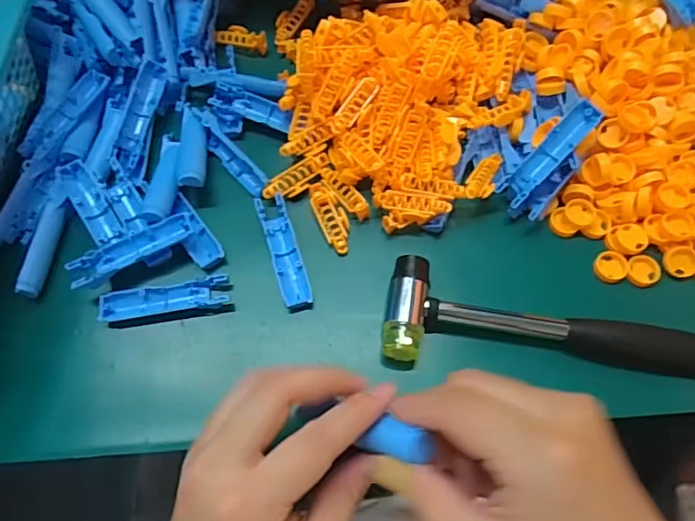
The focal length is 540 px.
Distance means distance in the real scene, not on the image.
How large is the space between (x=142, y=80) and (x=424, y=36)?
0.20 metres

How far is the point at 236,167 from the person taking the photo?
37.7cm

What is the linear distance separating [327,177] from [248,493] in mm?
221

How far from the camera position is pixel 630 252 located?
344 mm

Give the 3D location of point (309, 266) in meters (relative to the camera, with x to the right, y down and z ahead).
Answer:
(-0.025, 0.004, 0.358)

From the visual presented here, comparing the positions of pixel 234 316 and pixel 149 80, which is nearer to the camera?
pixel 234 316

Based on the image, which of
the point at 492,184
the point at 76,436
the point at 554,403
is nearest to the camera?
the point at 554,403

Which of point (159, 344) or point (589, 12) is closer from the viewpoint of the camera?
point (159, 344)

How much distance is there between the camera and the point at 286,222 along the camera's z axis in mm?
357

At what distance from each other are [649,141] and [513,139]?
0.09 m

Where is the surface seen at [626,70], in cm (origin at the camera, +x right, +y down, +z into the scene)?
(18.3, -12.5, 35.4)

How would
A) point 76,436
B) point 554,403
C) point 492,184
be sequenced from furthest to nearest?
point 492,184 → point 76,436 → point 554,403

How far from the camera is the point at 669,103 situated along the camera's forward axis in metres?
0.36

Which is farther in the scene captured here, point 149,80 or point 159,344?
point 149,80

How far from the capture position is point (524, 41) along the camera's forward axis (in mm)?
388

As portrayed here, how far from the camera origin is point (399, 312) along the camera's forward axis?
32.0 cm

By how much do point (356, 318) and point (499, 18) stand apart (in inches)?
9.46

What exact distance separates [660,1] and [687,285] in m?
0.20

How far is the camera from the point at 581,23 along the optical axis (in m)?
0.38

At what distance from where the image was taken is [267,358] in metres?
0.32

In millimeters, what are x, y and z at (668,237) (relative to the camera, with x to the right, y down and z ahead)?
(204, -14, 344)

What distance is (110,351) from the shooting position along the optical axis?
334 mm

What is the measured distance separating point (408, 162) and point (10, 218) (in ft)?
0.86
